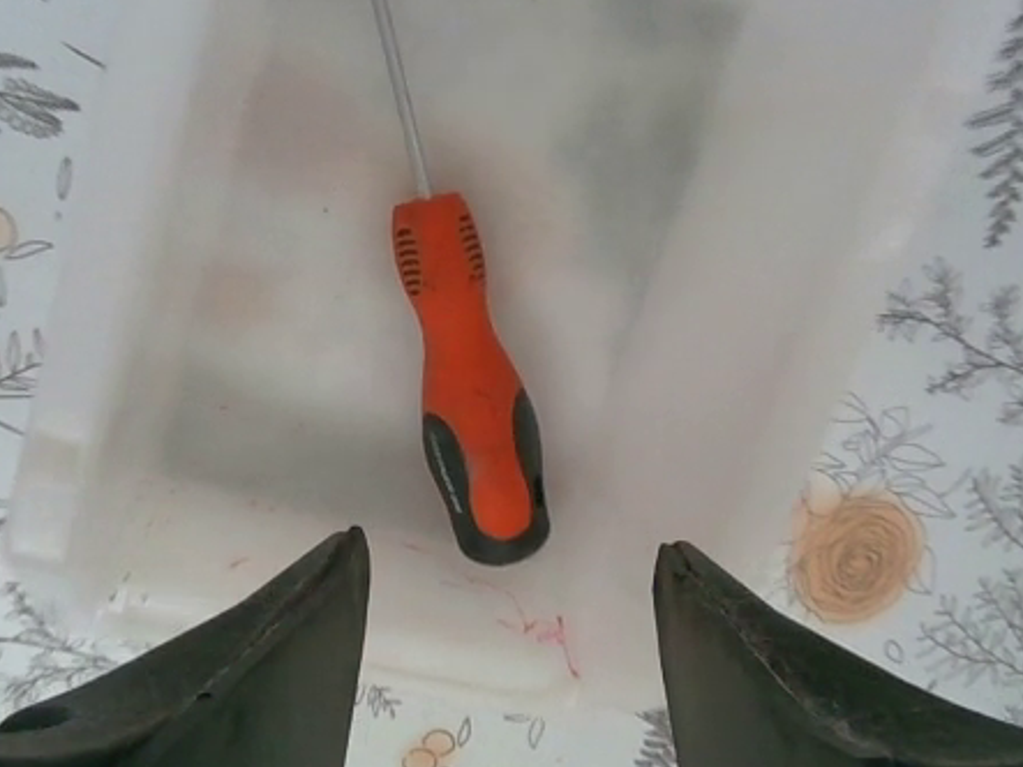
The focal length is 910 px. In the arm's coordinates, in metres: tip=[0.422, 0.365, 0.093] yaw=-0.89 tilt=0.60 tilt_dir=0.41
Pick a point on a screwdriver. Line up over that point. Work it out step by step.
Screwdriver: at (481, 437)
Where the gripper would land: (470, 461)
Gap right in the image ≈ 0.003 m
Gap up in the image ≈ 0.005 m
Image right, in the arm's axes = (cos(yaw), sin(yaw)) = (cos(-0.89), sin(-0.89)) = (0.629, -0.777)
Image up, in the arm's axes = (-sin(yaw), cos(yaw)) = (0.777, 0.629)
Move = gap right · image right + gap up · image up = 0.003 · (0.629, -0.777) + 0.005 · (0.777, 0.629) = (0.006, 0.001) m
Target = tip + move = (0.422, 0.365) + (0.006, 0.001) = (0.428, 0.366) m
Distance to move = √(0.006² + 0.001²) = 0.006 m
Already lined up (within 0.02 m)? 0.006 < 0.02, so yes
